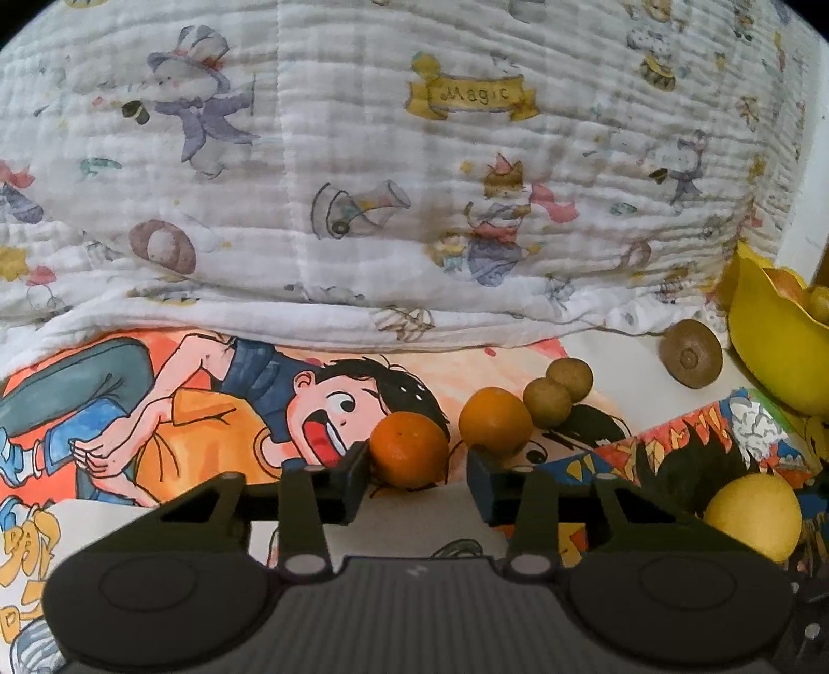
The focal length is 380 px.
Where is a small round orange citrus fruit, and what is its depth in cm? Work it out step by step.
Position in the image: (407, 445)
Edges: (369, 450), (449, 450)
Size in the image = 449 - 369 = 80 px
True size ≈ 3.4 cm
Depth = focal length * true size / size in the image = 380 * 3.4 / 80 = 16.1 cm
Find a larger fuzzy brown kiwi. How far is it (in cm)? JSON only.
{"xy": [689, 349], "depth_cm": 23.8}
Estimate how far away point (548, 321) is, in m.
0.258
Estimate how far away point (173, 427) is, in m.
0.152
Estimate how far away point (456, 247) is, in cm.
20.1
